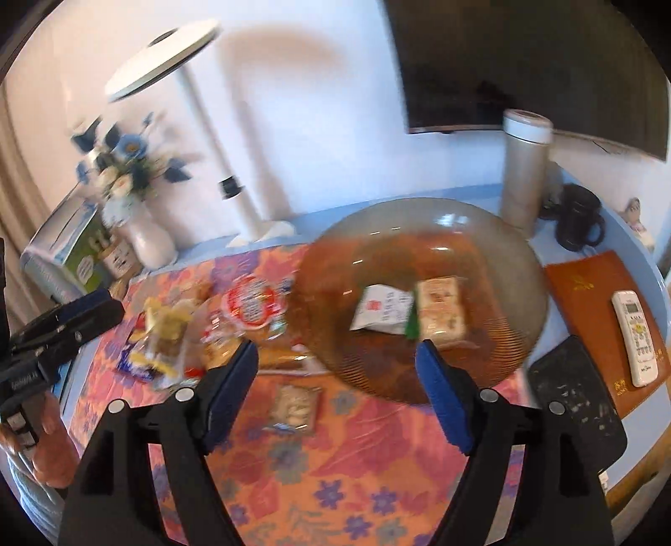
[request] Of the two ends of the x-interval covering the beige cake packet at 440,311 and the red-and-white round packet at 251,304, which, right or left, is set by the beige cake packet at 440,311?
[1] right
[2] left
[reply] 1
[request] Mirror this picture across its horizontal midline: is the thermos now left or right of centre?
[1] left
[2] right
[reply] 2
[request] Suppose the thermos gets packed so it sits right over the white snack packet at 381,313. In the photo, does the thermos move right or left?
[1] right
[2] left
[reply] 2
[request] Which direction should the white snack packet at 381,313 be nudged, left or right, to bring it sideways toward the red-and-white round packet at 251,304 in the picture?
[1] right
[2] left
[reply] 2
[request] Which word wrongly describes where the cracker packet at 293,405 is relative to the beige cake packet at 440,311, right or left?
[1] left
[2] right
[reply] 2
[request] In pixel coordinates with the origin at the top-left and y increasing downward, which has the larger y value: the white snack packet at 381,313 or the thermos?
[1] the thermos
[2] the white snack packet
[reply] 2
